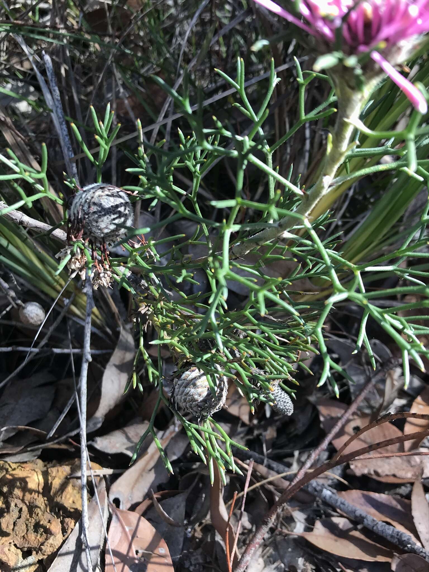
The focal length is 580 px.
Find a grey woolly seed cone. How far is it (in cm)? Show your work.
Location: (102, 212)
Endpoints: (73, 200), (131, 224)
Apparent size = √((131 - 73)² + (224 - 200)²) = 63 px
Real size ≈ 1.8 cm
Depth = focal length · real size / apparent size = 580 · 1.8 / 63 = 16.6 cm
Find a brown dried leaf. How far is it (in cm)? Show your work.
Location: (114, 378)
Endpoints: (95, 430), (130, 333)
Apparent size = √((130 - 95)² + (430 - 333)²) = 103 px
Real size ≈ 4.2 cm
Depth = focal length · real size / apparent size = 580 · 4.2 / 103 = 23.7 cm
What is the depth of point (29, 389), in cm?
24.4
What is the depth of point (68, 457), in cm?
22.6
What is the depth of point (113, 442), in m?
0.227
